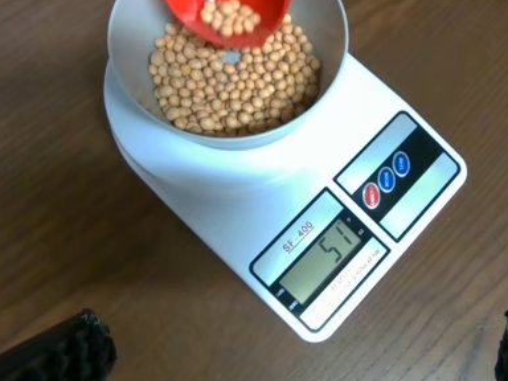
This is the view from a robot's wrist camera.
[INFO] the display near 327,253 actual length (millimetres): 51
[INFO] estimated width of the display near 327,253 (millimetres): 19
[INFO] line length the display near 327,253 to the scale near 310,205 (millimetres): 30
